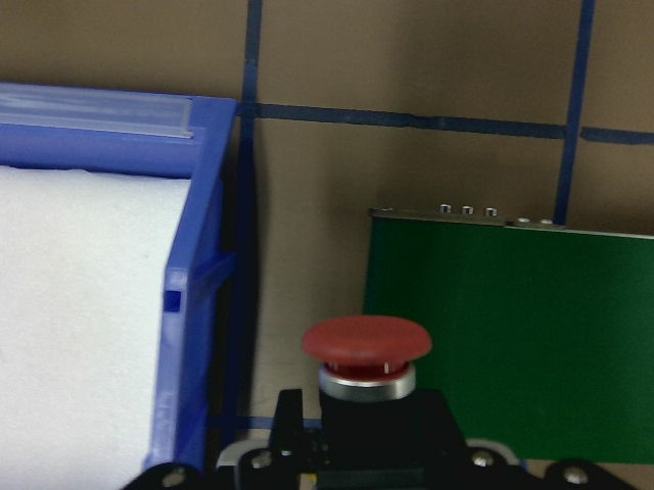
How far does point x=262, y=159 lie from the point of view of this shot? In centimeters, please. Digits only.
34.9
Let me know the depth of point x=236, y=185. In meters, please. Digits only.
0.351
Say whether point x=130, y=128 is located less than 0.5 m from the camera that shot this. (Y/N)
Y
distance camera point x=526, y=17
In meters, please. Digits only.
0.342
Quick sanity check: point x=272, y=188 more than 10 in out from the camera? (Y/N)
Y
